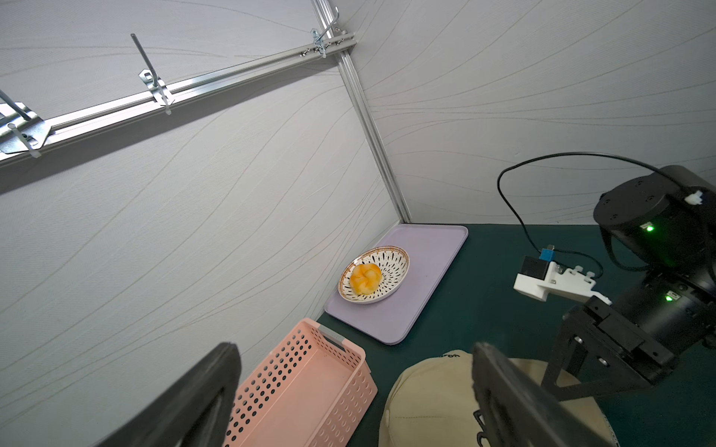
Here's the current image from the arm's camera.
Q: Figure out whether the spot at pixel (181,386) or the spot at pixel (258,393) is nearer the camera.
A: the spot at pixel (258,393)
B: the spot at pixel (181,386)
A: B
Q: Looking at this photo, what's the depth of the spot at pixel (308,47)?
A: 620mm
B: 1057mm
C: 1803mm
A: A
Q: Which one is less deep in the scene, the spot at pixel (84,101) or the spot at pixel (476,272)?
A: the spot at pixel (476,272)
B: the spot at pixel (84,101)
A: B
